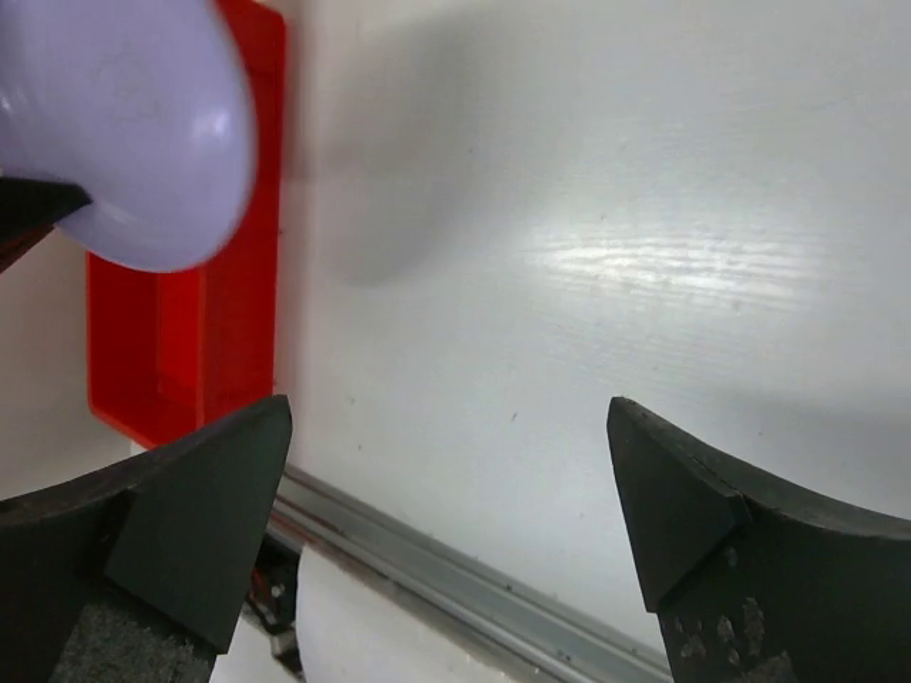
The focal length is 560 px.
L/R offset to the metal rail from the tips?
66mm to the right
